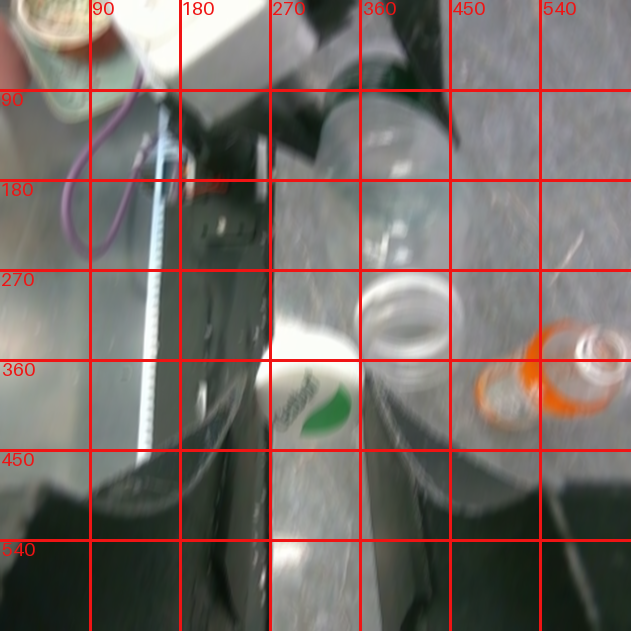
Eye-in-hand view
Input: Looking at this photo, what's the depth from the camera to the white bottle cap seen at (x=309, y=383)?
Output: 5.2 in or so.
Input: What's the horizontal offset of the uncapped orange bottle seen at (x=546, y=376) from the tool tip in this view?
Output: 5.9 in to the right.
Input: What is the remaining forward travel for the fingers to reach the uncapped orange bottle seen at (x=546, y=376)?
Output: Approximately 4.1 in.
